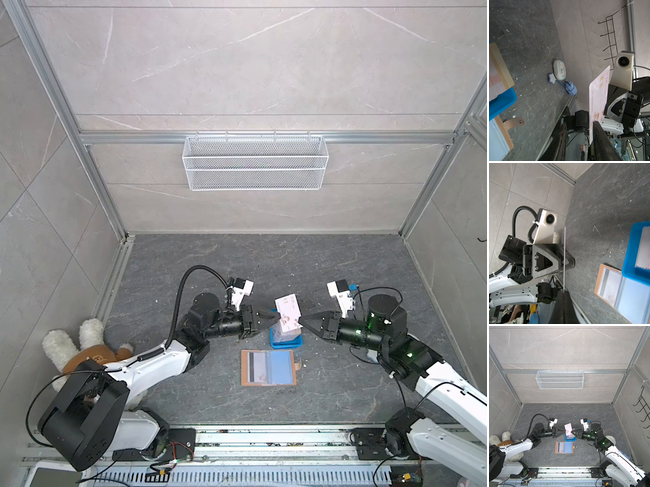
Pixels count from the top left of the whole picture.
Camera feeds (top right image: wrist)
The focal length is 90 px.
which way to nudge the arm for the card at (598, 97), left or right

Right.

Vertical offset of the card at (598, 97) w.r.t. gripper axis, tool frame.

Up: 2.1 cm.

